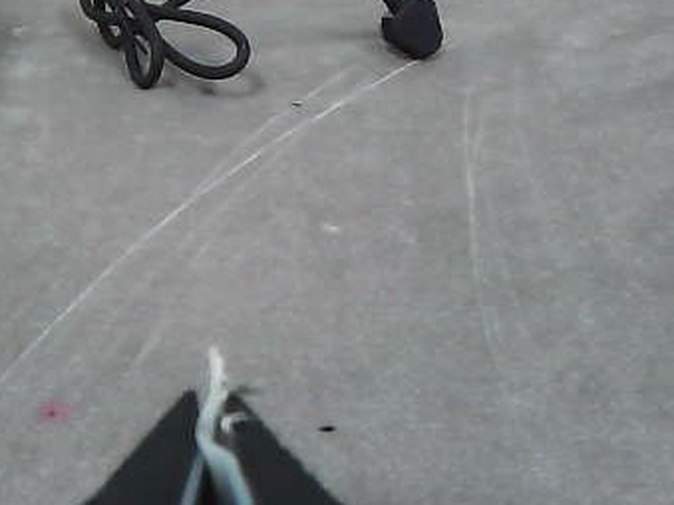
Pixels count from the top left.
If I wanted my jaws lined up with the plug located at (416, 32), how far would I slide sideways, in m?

0.121 right

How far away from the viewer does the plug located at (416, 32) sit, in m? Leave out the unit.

0.526

